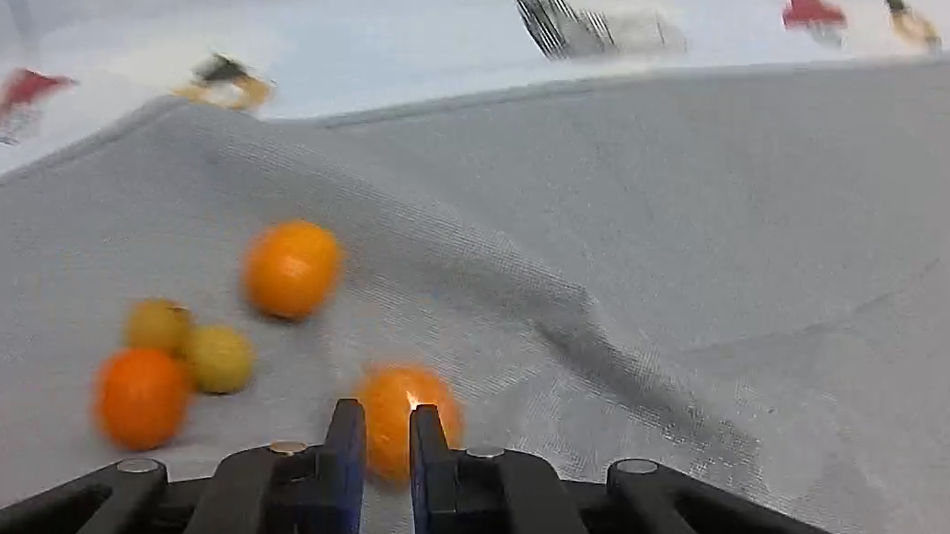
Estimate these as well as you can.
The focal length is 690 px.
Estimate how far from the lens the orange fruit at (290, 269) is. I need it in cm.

About 24.8 cm

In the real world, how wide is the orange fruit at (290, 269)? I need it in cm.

About 3.5 cm

